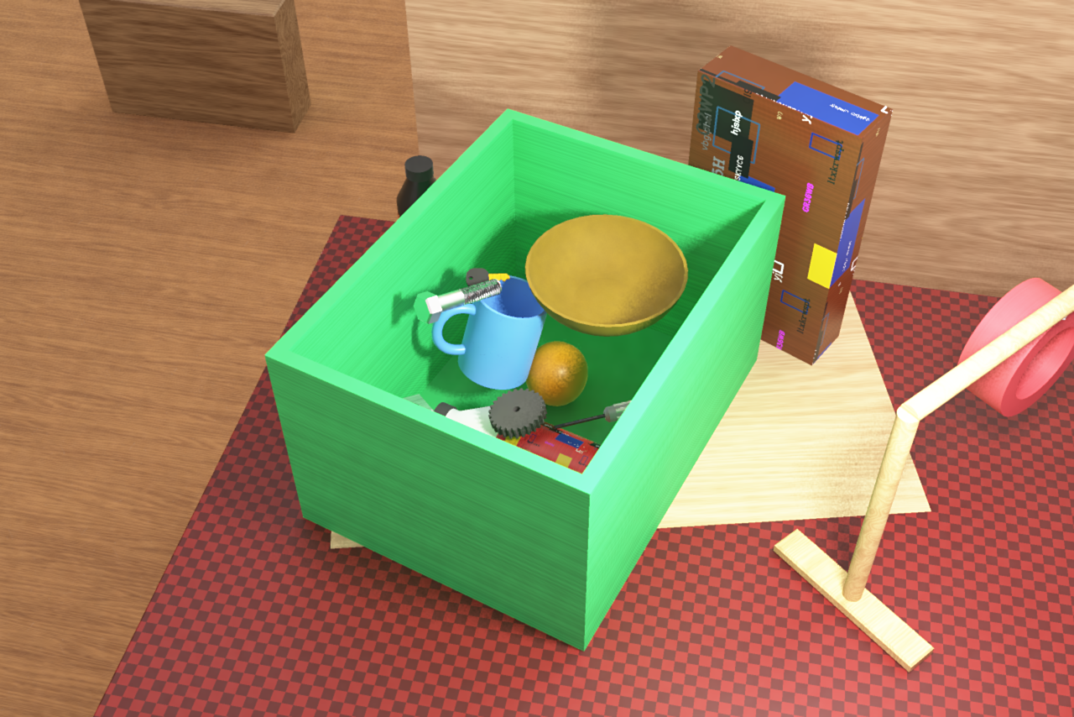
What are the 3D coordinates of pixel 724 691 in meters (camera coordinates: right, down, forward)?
(0.158, 0.281, 1.029)

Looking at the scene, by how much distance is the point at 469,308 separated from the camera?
1154 millimetres

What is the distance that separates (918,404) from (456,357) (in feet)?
1.779

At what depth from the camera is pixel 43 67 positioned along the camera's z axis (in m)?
3.040

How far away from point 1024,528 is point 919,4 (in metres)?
0.705

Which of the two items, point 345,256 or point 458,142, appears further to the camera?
point 458,142

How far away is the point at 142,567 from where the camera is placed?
1997mm

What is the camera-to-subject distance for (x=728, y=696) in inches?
40.40

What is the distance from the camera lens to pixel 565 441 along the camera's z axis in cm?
112.9

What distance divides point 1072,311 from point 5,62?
2807 mm

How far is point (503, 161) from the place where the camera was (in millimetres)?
1246

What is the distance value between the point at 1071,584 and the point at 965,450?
0.551 feet

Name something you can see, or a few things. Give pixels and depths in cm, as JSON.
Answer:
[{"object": "bolt", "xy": [440, 304], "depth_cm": 110.7}, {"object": "mug", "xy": [497, 336], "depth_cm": 115.1}]

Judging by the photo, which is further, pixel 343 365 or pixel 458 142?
pixel 458 142

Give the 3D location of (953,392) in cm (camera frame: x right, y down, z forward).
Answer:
(31.4, 2.6, 92.1)

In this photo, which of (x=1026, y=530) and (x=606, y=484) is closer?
(x=606, y=484)

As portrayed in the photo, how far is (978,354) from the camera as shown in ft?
3.090

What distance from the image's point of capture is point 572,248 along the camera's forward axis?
3.972ft
